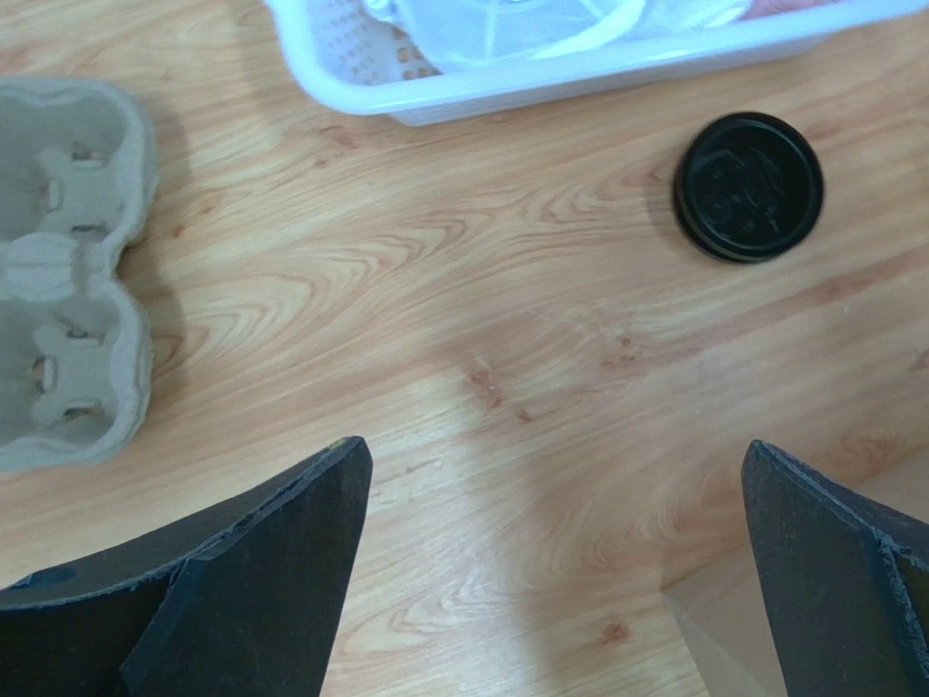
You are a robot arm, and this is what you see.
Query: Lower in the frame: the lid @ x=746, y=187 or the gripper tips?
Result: In the frame, the gripper tips appear lower than the lid @ x=746, y=187.
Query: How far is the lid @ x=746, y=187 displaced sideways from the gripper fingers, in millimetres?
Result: Probably 115 millimetres to the right.
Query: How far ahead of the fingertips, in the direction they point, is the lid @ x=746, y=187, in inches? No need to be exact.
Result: Roughly 11 inches ahead of the tips.
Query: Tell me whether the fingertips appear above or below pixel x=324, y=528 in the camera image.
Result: The fingertips appear above pixel x=324, y=528 in the camera image.
